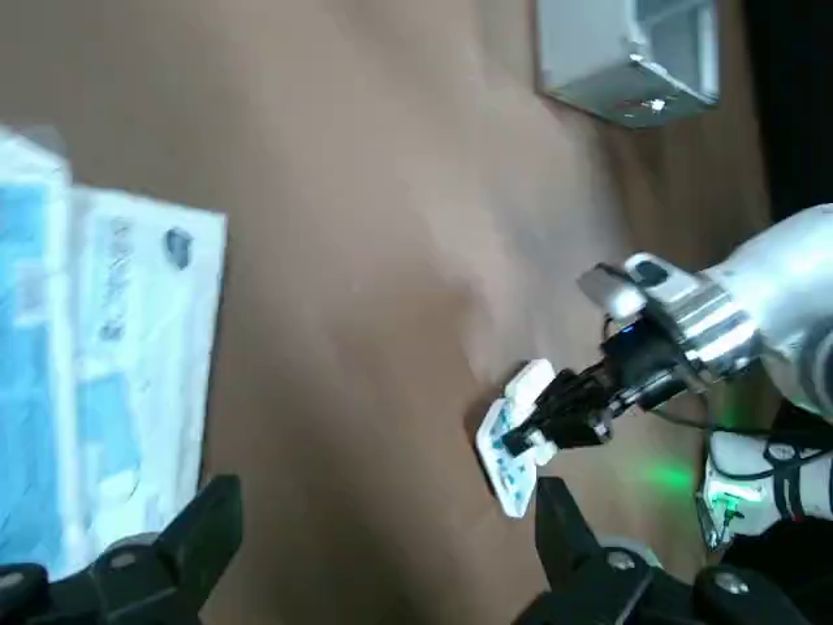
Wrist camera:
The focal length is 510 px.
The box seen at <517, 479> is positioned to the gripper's right.
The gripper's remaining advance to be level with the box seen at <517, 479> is 36.9 centimetres.
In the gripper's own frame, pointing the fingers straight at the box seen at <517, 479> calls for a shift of 10.8 centimetres to the right and 16.9 centimetres down.
